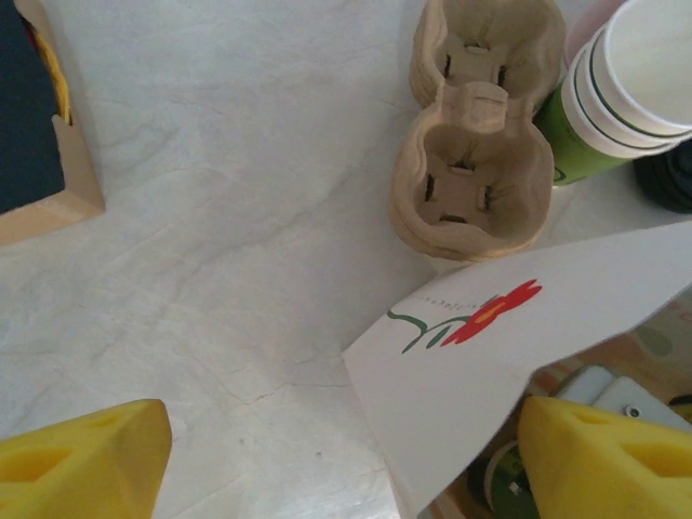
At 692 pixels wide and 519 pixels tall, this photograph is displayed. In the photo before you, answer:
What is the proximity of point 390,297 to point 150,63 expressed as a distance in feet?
0.968

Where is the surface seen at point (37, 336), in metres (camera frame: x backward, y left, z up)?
(-0.331, 0.238, -0.060)

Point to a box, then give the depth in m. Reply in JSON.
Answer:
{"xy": [43, 162], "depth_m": 0.296}

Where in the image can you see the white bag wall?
(508, 346)

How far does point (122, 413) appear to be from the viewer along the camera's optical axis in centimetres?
8.2

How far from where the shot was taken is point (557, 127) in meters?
0.300

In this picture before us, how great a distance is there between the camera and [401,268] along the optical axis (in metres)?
0.359

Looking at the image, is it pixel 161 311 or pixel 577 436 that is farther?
pixel 161 311

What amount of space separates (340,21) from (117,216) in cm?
26.6

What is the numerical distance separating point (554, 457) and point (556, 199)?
0.348m

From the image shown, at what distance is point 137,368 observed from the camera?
332mm

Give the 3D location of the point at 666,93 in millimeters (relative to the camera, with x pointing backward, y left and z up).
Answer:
(-247, -192, 98)

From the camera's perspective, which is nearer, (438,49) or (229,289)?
(438,49)

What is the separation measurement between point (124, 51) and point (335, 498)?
0.418m

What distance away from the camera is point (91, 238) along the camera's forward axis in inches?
13.61

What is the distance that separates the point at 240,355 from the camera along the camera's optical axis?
339 millimetres

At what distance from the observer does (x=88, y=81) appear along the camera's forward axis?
367mm

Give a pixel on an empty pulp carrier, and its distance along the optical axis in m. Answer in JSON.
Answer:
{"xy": [470, 183], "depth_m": 0.333}

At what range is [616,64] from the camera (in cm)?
24.5

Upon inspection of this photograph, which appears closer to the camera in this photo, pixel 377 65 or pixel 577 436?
pixel 577 436
